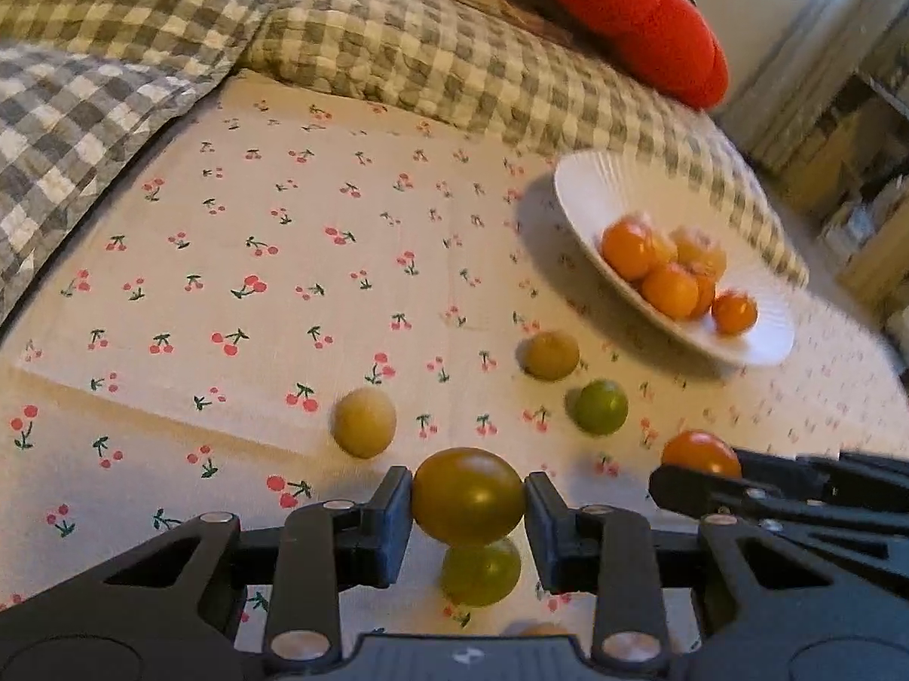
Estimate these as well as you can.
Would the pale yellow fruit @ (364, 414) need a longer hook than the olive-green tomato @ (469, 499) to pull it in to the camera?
yes
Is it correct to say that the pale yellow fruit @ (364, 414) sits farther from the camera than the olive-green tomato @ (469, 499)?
yes
